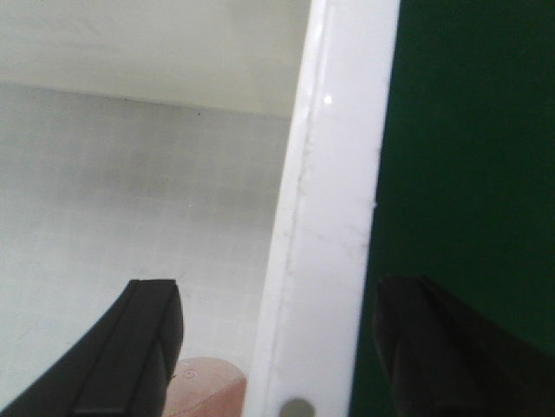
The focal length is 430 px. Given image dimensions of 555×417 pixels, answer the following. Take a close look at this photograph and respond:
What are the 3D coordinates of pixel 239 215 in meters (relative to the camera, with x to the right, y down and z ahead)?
(-0.027, 0.014, 0.301)

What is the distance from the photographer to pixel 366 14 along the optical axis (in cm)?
9.0

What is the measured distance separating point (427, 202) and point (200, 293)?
19.6 centimetres

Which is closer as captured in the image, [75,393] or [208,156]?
[75,393]

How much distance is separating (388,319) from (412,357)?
0.018 meters

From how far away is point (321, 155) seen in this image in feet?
0.285

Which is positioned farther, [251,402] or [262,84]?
[262,84]

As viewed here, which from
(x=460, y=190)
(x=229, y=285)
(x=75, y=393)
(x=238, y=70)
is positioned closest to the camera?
(x=75, y=393)

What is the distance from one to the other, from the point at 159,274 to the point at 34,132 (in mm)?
152

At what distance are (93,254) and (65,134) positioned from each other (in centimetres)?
9.7

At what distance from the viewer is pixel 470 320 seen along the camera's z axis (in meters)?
0.095

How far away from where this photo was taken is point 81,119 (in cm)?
33.2

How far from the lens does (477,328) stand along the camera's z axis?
0.298 feet

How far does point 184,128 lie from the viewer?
320mm

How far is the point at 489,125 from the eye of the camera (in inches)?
14.20

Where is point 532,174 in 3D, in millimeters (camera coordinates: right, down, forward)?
(206, -17, 353)

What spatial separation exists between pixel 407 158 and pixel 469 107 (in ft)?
0.221

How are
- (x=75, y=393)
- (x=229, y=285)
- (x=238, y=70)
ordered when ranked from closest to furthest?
(x=75, y=393) → (x=238, y=70) → (x=229, y=285)

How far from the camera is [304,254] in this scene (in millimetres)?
84

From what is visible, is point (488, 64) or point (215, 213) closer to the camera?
point (215, 213)

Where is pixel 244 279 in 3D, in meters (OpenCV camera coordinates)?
(-0.023, 0.057, 0.294)

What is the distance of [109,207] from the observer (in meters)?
0.315

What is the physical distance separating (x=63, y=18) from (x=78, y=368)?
0.685 ft
